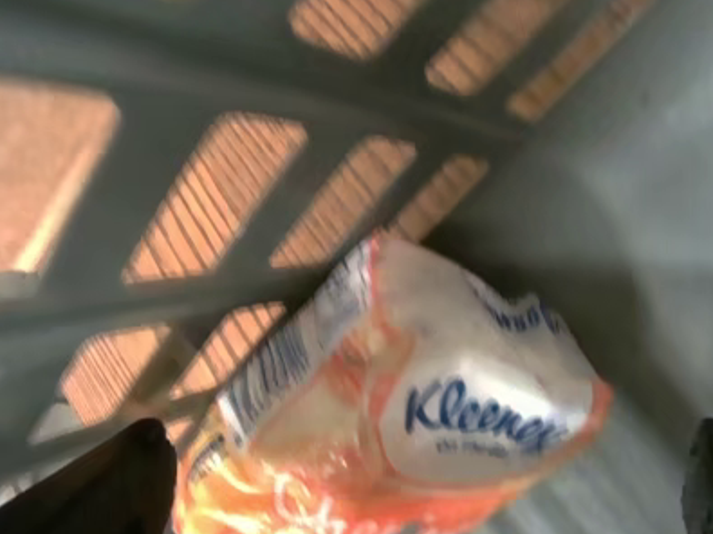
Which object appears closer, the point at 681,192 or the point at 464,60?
the point at 464,60

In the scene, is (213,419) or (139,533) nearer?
(139,533)

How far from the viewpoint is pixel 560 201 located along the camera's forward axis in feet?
0.36

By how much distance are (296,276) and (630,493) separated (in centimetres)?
8.1

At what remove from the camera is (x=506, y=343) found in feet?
0.31

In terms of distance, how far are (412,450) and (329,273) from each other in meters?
0.03

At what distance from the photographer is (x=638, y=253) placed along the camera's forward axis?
0.352 ft

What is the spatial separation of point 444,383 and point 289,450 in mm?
28

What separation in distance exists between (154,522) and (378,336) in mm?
42

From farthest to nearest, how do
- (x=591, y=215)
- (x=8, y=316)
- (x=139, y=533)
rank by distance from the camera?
(x=591, y=215), (x=139, y=533), (x=8, y=316)

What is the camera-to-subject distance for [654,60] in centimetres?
9.5

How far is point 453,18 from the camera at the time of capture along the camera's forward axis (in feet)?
0.21

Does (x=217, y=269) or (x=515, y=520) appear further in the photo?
(x=515, y=520)

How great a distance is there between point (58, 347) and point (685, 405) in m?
0.10

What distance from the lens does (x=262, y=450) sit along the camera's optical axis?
10.0 centimetres

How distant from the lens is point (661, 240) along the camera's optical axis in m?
0.10

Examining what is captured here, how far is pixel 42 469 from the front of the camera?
3.69 inches

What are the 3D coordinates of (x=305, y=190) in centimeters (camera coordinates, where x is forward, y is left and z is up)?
(7.7, 0.6, 1.0)

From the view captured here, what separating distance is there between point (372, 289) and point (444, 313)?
0.49 inches

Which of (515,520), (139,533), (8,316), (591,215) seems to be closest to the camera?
(8,316)

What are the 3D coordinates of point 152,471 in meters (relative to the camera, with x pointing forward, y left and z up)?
(0.087, 0.029, -0.029)

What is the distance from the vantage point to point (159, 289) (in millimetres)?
76

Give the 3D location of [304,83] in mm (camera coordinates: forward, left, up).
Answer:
(61, 5, 19)
